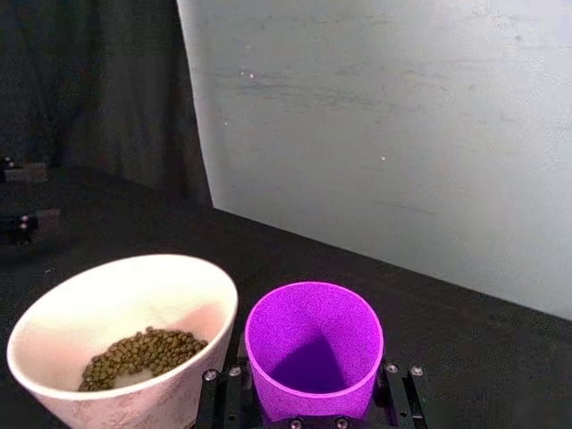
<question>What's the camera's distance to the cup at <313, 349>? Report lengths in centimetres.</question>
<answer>16.4 cm</answer>
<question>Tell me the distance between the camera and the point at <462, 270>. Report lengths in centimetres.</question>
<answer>67.0 cm</answer>
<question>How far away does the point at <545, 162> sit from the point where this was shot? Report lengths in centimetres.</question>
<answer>53.6 cm</answer>
